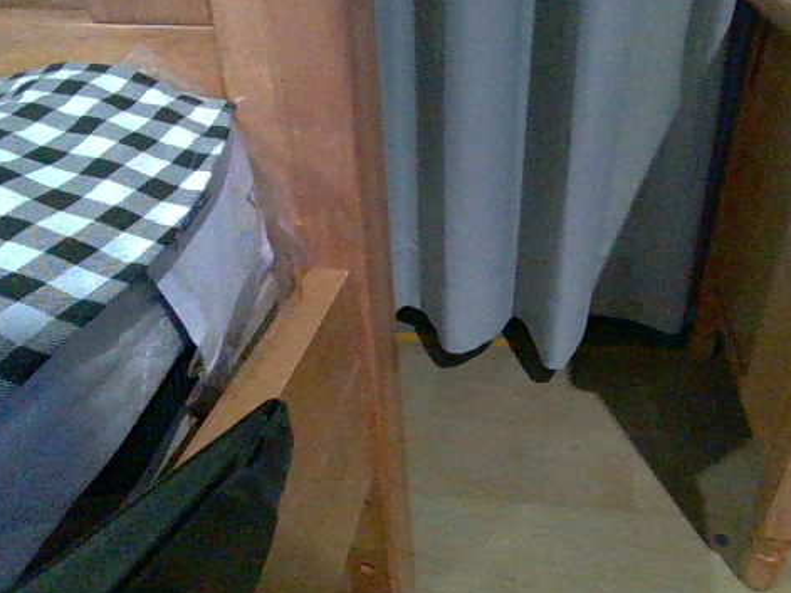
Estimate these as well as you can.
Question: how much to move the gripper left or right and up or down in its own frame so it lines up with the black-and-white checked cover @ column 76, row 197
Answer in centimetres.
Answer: Left: 16.3 cm, then down: 2.4 cm

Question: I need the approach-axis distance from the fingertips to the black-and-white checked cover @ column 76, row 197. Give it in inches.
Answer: Around 6.0 in

